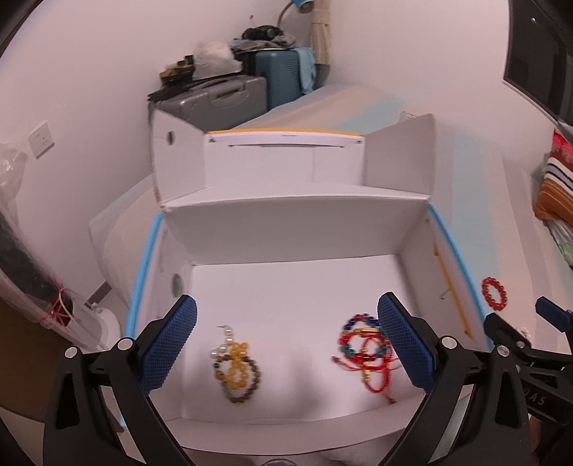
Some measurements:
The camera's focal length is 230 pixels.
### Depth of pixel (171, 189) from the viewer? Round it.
10 in

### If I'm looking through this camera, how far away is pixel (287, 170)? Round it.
18 in

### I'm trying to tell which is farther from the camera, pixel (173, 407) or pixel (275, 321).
Pixel (275, 321)

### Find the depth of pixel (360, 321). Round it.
11 in

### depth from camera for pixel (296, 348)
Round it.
10 in

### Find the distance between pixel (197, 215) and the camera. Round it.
10 in

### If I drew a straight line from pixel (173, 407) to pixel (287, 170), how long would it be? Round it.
18 in

